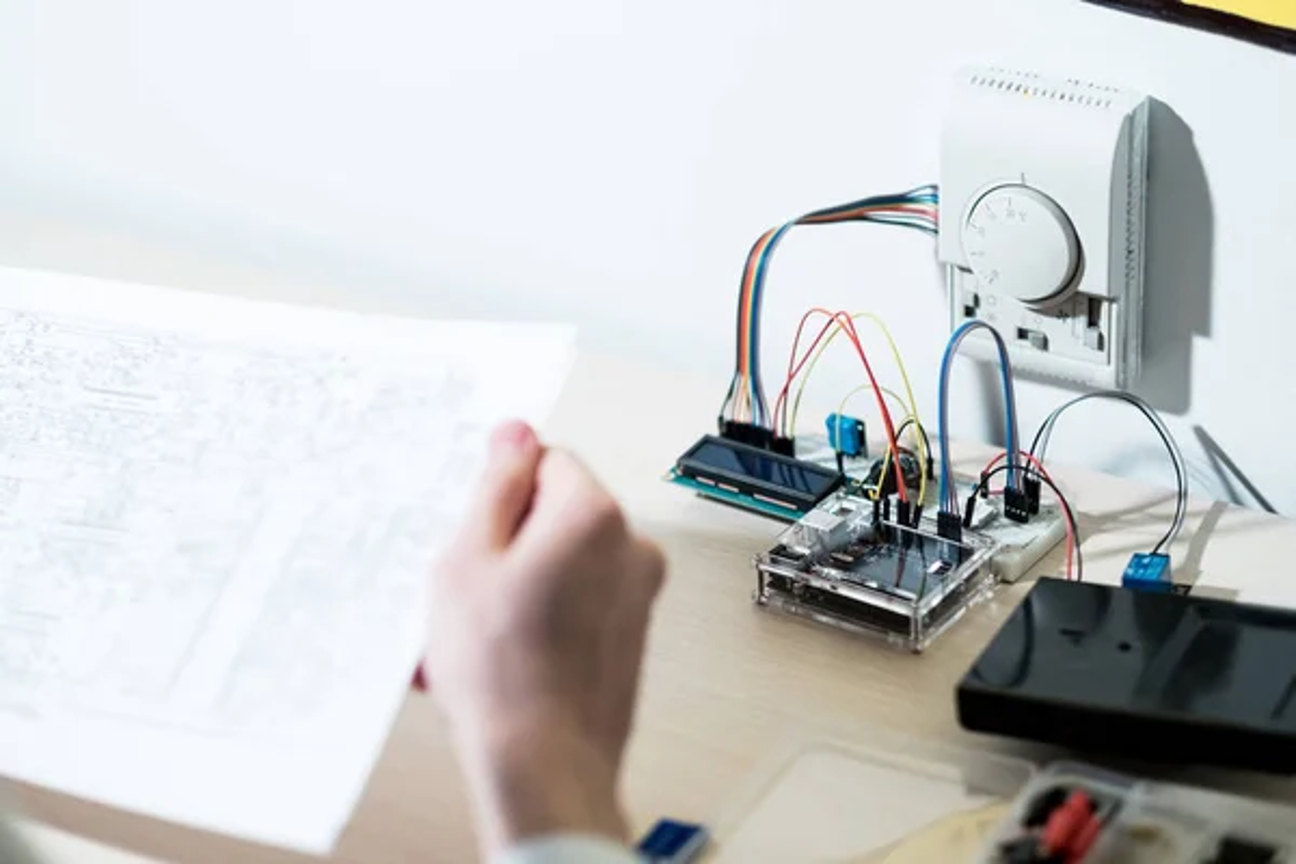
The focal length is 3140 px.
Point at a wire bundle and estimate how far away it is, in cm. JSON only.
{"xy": [754, 288], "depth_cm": 126.7}
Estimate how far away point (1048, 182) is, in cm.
120.0
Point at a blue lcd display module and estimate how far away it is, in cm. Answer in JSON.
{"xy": [754, 478], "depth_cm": 124.0}
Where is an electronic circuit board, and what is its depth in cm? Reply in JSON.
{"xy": [873, 573], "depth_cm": 117.1}
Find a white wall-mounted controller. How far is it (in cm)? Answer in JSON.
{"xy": [1046, 221], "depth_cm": 120.2}
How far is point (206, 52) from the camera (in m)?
1.455
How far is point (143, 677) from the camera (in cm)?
107.3
